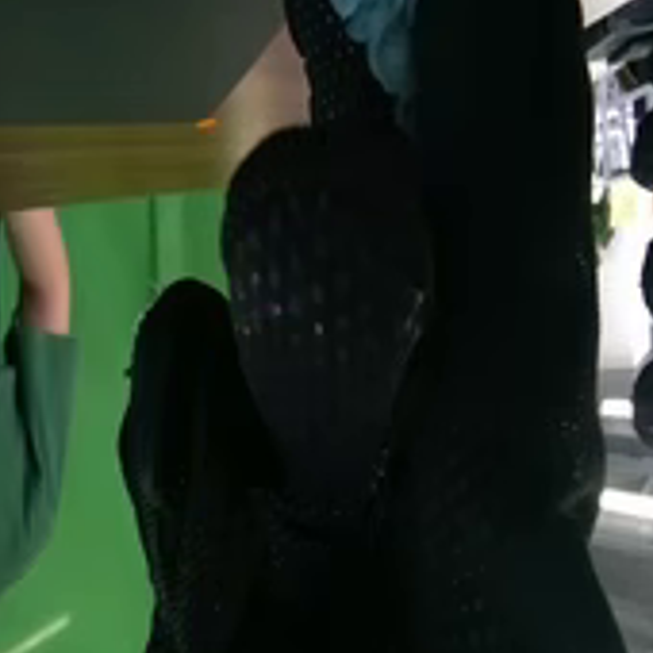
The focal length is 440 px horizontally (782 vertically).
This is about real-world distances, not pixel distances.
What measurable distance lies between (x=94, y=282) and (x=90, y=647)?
56.3 cm

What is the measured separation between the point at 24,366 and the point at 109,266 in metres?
0.648

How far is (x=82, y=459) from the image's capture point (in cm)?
117.6

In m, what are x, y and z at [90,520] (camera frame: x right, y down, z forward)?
(-0.646, 0.299, 1.180)

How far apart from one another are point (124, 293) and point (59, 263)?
2.097 feet

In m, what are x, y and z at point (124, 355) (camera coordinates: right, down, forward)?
(-0.589, 0.048, 1.273)

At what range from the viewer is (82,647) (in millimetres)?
1152

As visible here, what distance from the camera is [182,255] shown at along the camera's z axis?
4.577ft

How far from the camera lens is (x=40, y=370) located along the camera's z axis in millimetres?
647

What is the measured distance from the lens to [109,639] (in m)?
1.201

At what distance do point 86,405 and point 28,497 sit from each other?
58.4 cm

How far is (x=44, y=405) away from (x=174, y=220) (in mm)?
780

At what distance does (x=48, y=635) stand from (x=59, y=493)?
60.7cm

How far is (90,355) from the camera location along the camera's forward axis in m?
1.203

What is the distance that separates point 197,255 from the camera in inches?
56.51

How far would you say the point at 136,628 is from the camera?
4.108 ft

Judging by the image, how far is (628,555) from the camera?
3151mm

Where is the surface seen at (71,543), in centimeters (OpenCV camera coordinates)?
(-67.9, 32.5, 114.5)
